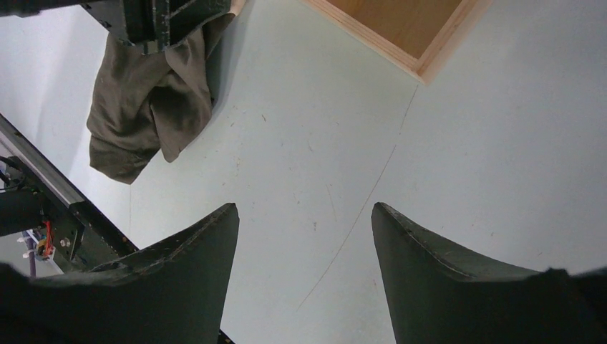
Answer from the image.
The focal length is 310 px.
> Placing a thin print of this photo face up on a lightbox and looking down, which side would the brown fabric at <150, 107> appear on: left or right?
left
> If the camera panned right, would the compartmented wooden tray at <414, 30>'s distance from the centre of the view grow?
no
